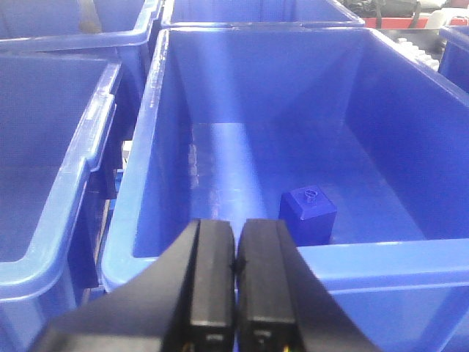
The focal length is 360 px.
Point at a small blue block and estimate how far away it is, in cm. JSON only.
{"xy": [308, 213], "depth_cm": 37.4}
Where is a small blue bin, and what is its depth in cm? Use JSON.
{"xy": [254, 115], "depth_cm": 66.8}
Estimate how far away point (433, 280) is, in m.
0.217
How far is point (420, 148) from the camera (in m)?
0.461
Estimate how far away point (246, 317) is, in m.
0.074
